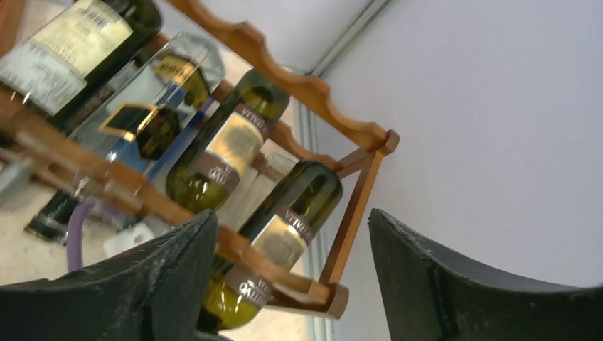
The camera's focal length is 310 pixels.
from the camera's view, the brown label at (x=244, y=280) is, relative to the white label at (x=34, y=72), on the right.
In image terms, the vertical direction the bottle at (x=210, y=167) must move to reach the white label at (x=34, y=72) is up.
Vertical direction in the photo, the wine rack at (x=65, y=163) to the brown label at (x=244, y=280): down.
